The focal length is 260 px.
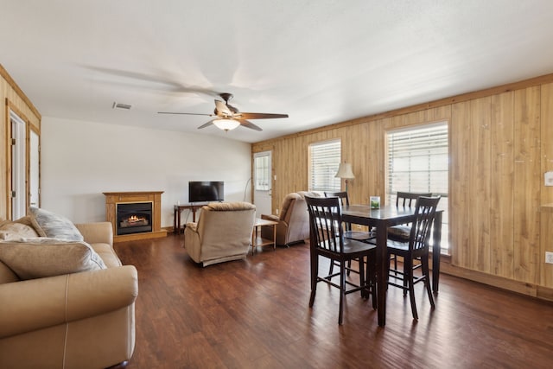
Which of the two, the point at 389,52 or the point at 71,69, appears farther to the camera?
the point at 71,69

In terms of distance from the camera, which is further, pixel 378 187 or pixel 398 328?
pixel 378 187

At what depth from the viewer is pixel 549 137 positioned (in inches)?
108

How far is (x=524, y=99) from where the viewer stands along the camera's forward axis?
2904 millimetres

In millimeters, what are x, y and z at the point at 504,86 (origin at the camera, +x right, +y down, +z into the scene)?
(2645, -1134, 3021)

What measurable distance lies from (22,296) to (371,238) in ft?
9.51

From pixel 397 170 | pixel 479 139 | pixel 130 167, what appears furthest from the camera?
pixel 130 167

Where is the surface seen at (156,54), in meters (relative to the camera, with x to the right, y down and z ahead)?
(-1.11, -1.20, 2.42)

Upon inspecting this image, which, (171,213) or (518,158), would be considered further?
(171,213)

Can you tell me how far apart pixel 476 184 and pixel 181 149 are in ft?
19.0

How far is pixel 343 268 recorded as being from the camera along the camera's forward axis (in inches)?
93.3

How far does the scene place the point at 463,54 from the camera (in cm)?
238

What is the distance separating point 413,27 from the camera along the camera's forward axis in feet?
6.45

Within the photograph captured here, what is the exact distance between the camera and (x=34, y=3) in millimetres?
1755

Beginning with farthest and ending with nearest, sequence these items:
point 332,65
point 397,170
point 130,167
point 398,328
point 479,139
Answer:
point 130,167 → point 397,170 → point 479,139 → point 332,65 → point 398,328

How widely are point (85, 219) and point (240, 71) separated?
4.68 m

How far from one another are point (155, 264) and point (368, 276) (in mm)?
2964

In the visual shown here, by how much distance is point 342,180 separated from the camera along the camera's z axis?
5.03m

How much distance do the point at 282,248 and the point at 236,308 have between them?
224 centimetres

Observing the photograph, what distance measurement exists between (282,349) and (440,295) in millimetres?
1975

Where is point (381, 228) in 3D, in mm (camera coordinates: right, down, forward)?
(921, 386, 2281)

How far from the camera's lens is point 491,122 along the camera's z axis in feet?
10.3

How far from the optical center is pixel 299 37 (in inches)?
84.1
